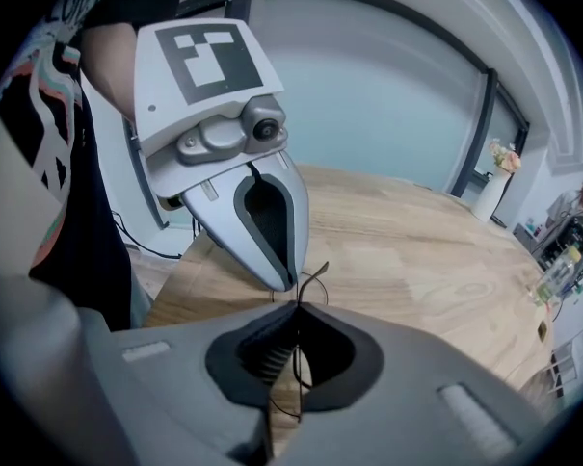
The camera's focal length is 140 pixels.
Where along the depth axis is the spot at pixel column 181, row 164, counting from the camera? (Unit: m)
0.090 meters from the camera.

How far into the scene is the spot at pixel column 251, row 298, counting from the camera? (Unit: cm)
The camera is 13.4 centimeters from the spot at pixel column 251, row 298.

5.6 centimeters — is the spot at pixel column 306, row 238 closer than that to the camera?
No.

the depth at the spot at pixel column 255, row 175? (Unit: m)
The spot at pixel column 255, row 175 sits about 0.121 meters away.

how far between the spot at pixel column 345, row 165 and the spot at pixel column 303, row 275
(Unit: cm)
Roughly 92.6 centimeters.

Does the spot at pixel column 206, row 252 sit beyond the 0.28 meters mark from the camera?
No.

